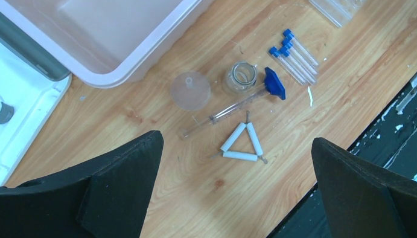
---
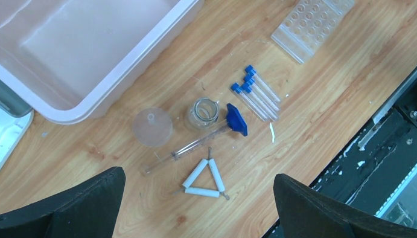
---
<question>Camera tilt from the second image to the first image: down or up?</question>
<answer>down</answer>
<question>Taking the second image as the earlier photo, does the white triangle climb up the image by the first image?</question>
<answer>yes</answer>
